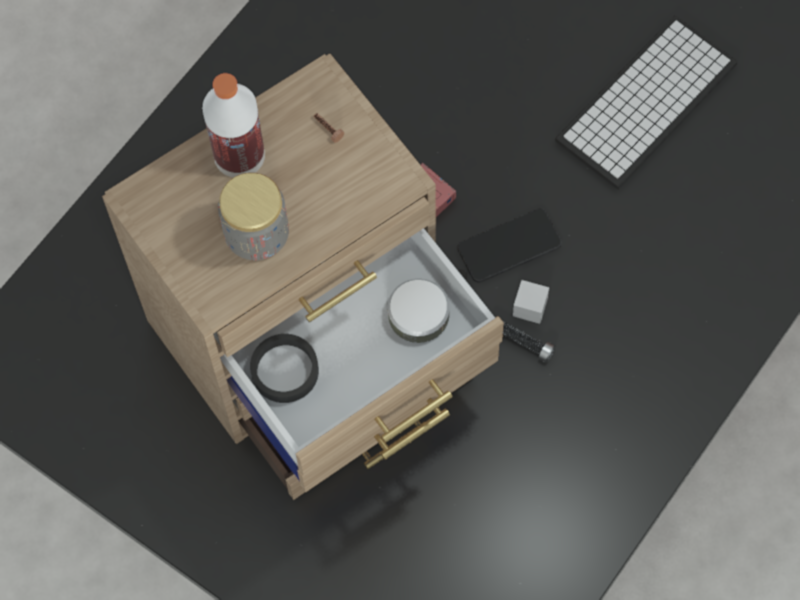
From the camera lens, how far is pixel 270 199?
8.056 ft

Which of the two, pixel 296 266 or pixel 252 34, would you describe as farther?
pixel 252 34

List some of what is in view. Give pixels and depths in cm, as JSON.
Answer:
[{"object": "jar", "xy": [253, 216], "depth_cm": 244.7}, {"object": "can", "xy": [418, 310], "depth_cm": 264.4}]

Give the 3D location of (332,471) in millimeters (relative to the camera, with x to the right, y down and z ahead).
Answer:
(-93, 237, 2674)

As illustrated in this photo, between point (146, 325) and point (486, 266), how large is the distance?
53.1 centimetres

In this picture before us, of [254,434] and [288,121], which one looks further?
[254,434]

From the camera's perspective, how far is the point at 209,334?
8.204ft

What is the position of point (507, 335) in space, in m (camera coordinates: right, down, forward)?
(0.163, 0.054, 2.938)

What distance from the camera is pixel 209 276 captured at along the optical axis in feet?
8.282

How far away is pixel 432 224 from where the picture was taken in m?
2.680

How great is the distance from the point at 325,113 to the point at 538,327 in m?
0.551

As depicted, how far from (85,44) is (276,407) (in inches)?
68.10

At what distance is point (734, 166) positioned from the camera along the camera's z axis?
10.040 ft

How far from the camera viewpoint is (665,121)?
307.4 centimetres

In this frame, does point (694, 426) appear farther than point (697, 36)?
No

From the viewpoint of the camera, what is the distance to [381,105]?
311.4cm

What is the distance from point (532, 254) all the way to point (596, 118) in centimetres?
25.7

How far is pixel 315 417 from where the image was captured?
262.3 centimetres
